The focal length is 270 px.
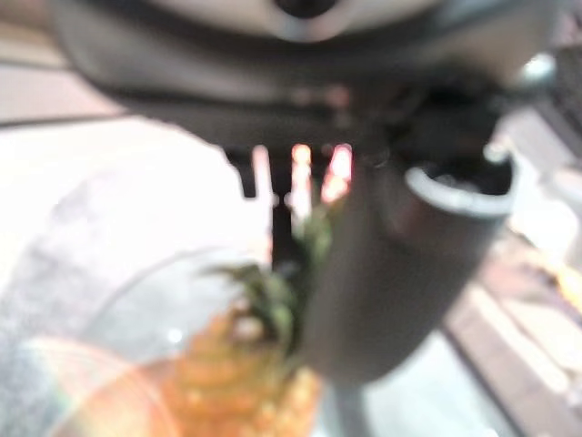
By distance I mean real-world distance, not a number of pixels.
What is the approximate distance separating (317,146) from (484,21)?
0.106 feet

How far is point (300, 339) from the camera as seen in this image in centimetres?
12.9

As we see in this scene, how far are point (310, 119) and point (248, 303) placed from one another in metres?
0.118

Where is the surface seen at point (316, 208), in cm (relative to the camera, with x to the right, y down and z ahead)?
(0.6, -1.0, 13.5)

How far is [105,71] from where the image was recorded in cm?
4.4

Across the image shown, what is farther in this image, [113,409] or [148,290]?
[148,290]

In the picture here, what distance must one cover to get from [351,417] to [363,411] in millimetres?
25

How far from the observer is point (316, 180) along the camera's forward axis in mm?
129

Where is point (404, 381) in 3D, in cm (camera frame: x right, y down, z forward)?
(14.7, 22.5, 40.9)

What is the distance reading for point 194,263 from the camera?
12.52 inches

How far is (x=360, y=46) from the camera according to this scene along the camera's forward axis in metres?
0.039

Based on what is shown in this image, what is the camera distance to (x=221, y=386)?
150 mm

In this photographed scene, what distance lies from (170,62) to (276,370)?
145 millimetres

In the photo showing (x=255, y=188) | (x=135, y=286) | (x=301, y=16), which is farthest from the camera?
(x=135, y=286)

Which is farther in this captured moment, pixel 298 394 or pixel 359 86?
pixel 298 394

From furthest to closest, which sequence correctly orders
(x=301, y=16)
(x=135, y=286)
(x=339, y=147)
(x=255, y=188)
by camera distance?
1. (x=135, y=286)
2. (x=255, y=188)
3. (x=339, y=147)
4. (x=301, y=16)

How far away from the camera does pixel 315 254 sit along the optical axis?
143 millimetres

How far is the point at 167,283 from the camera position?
28.8 cm

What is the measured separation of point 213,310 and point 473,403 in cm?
51.0

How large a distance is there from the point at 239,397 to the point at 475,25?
0.173 m

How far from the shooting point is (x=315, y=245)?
5.55 inches

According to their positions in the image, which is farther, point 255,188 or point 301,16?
point 255,188

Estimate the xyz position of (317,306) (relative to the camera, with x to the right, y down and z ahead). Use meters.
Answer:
(0.005, 0.028, 0.099)
